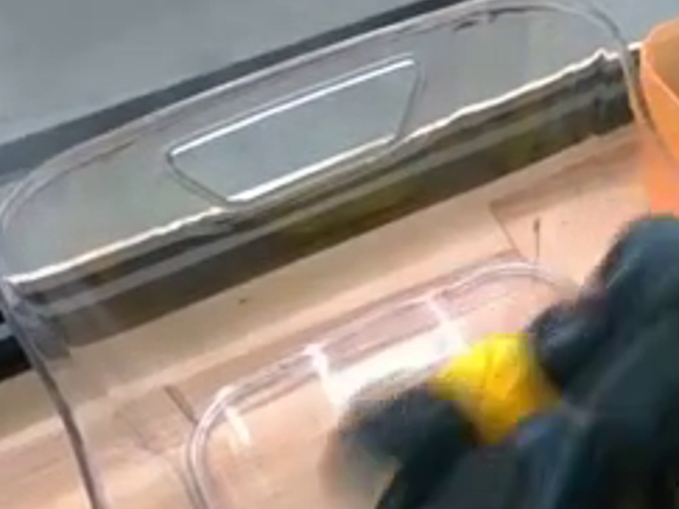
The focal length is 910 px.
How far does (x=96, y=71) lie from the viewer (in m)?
1.778

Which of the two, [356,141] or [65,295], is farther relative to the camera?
[65,295]

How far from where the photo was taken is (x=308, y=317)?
12.94 inches

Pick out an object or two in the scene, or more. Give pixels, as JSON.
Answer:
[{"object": "clear bin", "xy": [322, 183]}]

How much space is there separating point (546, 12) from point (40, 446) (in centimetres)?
21.1

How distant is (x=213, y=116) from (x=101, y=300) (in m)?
0.108

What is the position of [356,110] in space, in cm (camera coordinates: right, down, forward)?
(0.6, -4.1, 26.8)

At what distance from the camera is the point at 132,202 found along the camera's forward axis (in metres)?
0.256

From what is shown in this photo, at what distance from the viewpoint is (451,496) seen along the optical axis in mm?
89

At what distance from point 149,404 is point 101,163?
4.06 inches

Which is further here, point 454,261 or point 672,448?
point 454,261

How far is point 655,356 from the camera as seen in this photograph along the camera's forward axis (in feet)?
0.365

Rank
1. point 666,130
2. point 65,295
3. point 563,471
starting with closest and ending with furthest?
point 563,471, point 666,130, point 65,295

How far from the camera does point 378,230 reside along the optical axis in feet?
1.141

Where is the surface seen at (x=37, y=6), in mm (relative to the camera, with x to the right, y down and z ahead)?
(-558, -467, 1917)

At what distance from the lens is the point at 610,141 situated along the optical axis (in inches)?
13.98

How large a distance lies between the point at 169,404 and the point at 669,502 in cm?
23.2

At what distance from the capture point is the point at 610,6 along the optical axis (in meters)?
1.679
